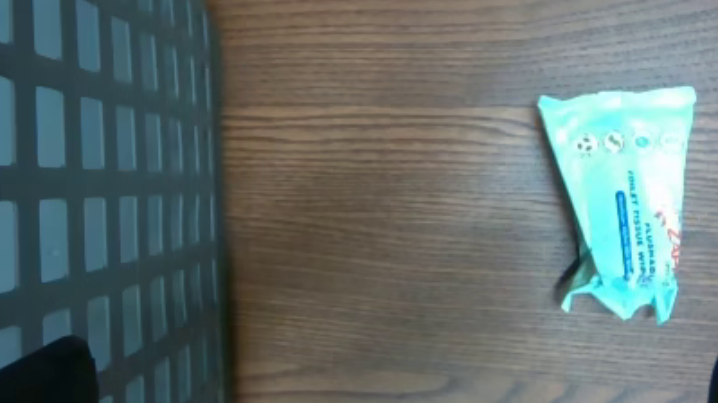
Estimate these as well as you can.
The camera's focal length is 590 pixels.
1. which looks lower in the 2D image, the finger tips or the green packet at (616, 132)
In the 2D image, the finger tips appear lower than the green packet at (616, 132).
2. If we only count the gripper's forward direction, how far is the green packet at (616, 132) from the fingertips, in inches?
9.1 inches along the approach axis.
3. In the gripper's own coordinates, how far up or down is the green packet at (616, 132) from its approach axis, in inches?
Shift 2.2 inches down.
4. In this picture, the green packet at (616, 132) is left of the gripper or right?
Confirmed: right.
